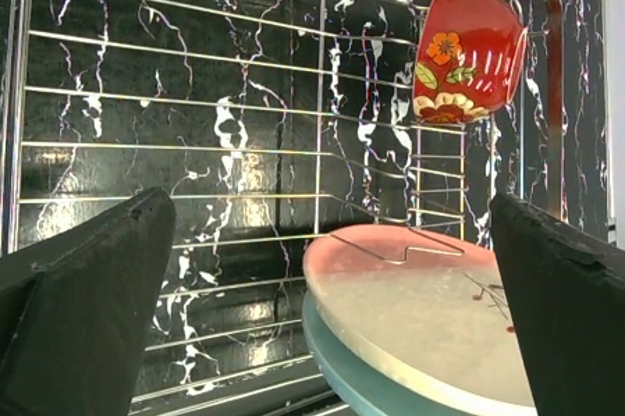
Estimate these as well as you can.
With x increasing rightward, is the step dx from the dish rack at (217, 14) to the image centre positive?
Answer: Yes.
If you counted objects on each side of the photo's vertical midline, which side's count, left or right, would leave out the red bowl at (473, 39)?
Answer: Left.
